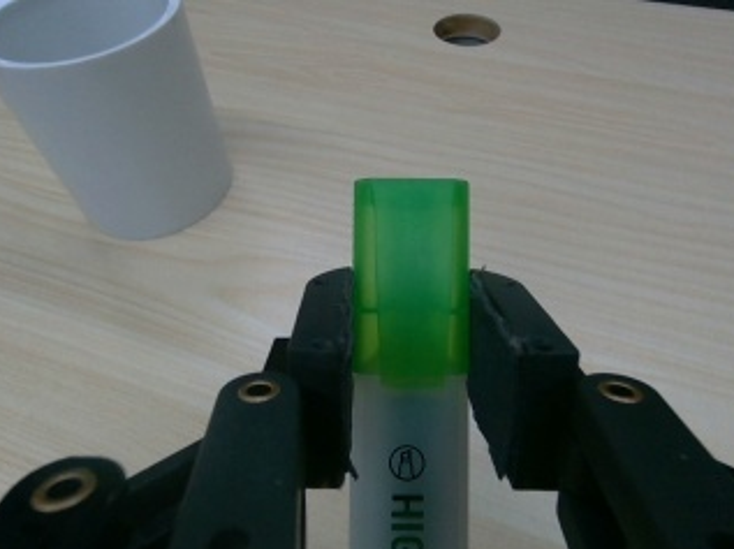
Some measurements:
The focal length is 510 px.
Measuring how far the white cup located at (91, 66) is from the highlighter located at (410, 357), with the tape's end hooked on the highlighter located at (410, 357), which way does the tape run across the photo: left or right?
left

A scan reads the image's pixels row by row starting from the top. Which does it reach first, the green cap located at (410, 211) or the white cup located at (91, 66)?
the white cup

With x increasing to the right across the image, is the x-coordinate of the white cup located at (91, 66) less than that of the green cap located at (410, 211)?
yes

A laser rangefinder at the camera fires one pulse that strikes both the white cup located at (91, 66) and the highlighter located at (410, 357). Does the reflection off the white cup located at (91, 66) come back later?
yes

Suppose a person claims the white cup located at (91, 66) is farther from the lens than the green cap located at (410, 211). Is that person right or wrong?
right

